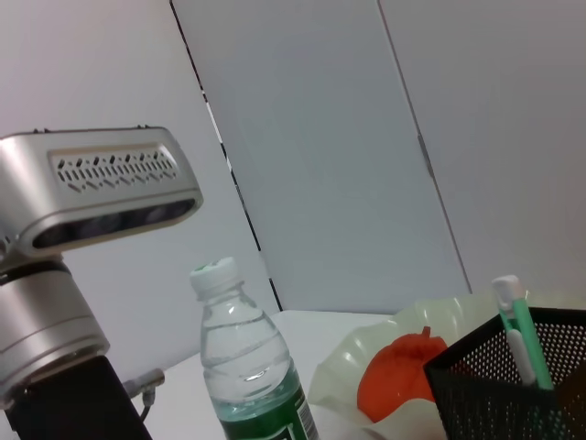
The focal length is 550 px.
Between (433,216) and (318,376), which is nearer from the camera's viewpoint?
(318,376)

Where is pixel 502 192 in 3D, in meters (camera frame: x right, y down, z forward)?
(0.194, -0.028, 0.533)

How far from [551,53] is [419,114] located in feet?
0.485

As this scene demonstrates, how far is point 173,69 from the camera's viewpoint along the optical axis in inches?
34.21

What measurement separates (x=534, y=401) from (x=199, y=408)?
47.2 cm

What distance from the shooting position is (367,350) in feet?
1.642

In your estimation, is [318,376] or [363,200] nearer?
[318,376]

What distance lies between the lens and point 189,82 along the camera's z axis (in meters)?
0.881

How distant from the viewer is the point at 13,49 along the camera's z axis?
761 mm

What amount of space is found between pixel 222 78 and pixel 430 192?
396mm

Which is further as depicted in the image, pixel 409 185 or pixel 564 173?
pixel 409 185

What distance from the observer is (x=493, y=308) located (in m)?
0.488

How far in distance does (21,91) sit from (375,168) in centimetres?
49.5

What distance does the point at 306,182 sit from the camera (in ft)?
2.509

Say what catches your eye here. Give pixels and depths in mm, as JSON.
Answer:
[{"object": "orange", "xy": [398, 376], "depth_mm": 394}, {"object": "bottle", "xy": [252, 368], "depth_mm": 348}]

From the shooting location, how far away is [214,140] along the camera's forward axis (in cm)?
89.6

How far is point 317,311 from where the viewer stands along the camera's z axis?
2.793 feet

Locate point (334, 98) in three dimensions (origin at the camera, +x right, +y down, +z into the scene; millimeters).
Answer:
(43, -147, 667)
